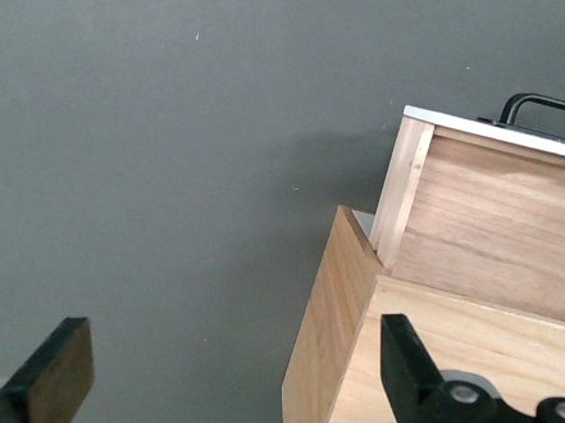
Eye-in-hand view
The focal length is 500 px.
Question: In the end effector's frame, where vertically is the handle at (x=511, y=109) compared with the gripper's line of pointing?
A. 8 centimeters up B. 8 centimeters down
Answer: A

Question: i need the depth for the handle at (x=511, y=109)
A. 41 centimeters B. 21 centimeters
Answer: A

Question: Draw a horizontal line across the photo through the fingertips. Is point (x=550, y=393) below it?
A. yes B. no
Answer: A

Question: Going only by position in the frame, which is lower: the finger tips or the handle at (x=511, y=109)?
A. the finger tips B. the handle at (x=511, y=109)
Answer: A

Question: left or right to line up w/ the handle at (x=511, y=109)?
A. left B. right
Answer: B

